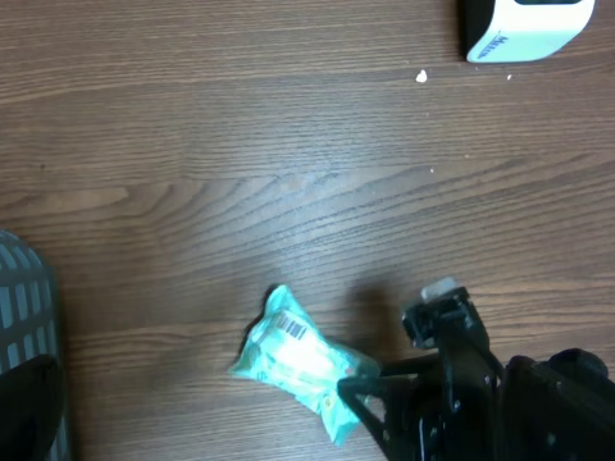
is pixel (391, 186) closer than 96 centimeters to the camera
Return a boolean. True
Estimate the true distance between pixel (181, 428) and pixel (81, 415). 87 millimeters.
